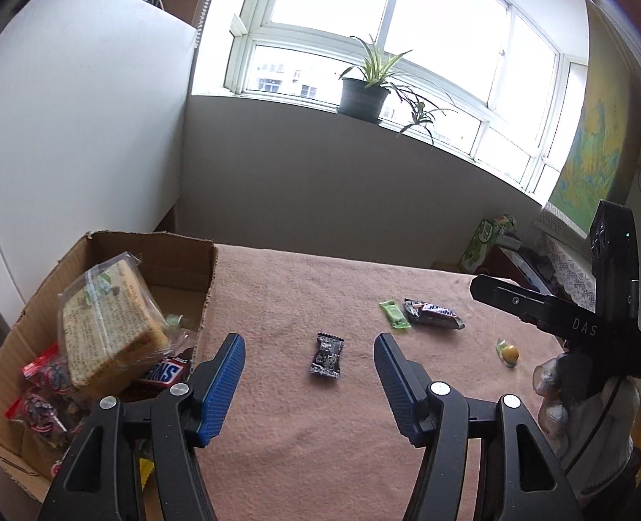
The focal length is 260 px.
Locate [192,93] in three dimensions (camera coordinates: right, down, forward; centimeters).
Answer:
(-34.6, -46.8, 54.7)

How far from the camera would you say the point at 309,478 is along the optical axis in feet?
0.46

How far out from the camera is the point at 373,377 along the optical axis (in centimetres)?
23.5

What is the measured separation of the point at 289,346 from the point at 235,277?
0.11 meters

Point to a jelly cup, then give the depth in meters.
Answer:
(509,353), 0.284 meters

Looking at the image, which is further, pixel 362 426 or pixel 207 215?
pixel 207 215

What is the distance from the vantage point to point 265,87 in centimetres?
119.4

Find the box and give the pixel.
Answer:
[207,279]

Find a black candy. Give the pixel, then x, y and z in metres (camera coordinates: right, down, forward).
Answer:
(327, 355), at (0.007, 0.089, 0.234)

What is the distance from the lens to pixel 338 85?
48.63 inches

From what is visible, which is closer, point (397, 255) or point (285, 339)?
point (285, 339)

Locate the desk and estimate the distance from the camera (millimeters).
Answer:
[315, 446], 164 millimeters

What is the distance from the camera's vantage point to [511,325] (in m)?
0.36

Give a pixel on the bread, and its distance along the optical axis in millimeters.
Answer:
(108,319), 131 millimeters

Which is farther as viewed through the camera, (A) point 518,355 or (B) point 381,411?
(A) point 518,355

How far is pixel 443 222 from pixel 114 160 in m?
1.01

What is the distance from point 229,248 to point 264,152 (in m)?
0.45

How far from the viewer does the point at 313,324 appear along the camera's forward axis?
0.895ft

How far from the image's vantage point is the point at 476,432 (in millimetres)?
58

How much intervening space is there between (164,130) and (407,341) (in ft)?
2.14

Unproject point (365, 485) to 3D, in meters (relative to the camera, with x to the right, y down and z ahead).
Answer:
(0.036, 0.170, 0.140)

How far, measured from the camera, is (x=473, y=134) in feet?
4.78
